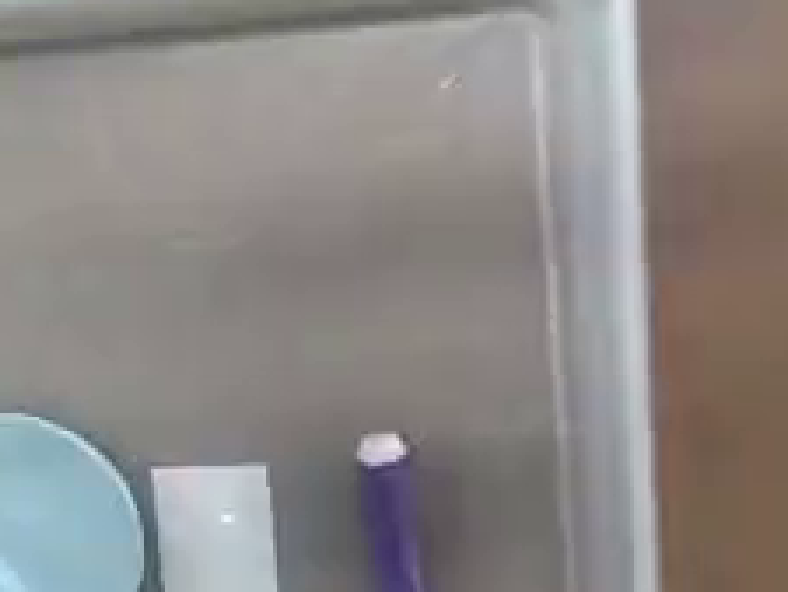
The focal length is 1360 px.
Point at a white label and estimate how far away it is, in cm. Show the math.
Location: (211, 513)
Endpoints: (159, 541), (271, 533)
Span in pixels = sqrt((271 - 159)^2 + (541 - 533)^2) = 112 px
Physical span: about 3.5 cm
Distance = focal length * physical span / span in pixels = 1360 * 3.5 / 112 = 42.5 cm
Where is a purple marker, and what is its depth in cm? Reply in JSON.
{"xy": [390, 471], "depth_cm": 40.5}
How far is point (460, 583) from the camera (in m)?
0.419
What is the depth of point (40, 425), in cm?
40.9
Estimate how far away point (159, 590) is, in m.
0.423
